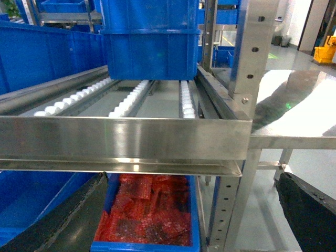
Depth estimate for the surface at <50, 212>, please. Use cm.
The camera is separated from the surface at <50, 212> by 7.0 centimetres.
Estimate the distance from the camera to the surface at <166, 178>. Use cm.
The surface at <166, 178> has a depth from the camera of 90.4 centimetres.
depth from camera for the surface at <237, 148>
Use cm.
The distance between the lens and the surface at <237, 148> is 32.2 centimetres.
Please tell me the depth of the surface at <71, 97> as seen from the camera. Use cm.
The camera sees the surface at <71, 97> at a depth of 54.0 centimetres.
